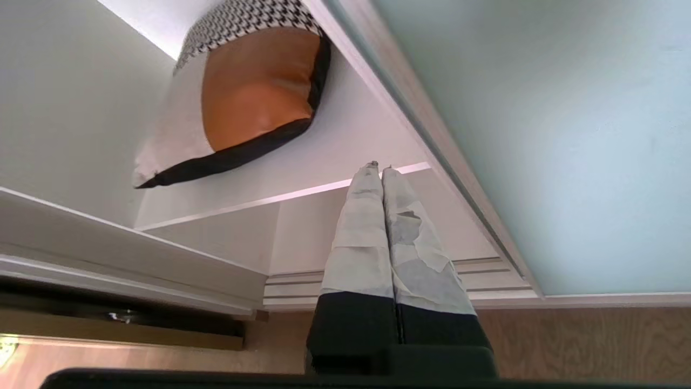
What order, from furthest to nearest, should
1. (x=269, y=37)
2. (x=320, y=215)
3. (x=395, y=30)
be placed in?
(x=320, y=215), (x=269, y=37), (x=395, y=30)

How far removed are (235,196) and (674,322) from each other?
2.898 ft

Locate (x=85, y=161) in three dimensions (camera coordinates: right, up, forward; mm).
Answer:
(-546, 72, 710)

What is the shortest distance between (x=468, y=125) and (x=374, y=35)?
3.66 inches

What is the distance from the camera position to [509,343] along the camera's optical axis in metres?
0.799

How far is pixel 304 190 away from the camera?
526 millimetres

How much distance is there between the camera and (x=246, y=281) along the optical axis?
1.072 m

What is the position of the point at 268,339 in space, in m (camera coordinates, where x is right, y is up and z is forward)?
(-0.268, -0.469, 1.137)

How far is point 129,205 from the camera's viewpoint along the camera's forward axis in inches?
30.34

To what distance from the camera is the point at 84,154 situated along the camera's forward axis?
0.709 meters

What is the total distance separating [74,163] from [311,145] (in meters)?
0.514

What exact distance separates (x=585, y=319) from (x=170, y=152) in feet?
2.972

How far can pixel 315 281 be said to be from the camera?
1.025 metres

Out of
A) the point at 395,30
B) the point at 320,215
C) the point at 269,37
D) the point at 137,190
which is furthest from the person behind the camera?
the point at 320,215

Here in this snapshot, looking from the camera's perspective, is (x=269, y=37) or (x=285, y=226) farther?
(x=285, y=226)

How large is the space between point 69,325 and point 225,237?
395 millimetres

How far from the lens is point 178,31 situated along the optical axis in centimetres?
81.8

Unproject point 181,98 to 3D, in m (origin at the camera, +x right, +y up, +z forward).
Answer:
(-0.291, 0.169, 0.596)

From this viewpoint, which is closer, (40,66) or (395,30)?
(395,30)

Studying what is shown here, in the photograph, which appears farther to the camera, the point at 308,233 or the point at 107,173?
the point at 308,233

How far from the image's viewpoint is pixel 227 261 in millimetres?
995

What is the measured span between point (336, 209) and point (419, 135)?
0.797 m

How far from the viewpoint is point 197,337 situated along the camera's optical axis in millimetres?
1040
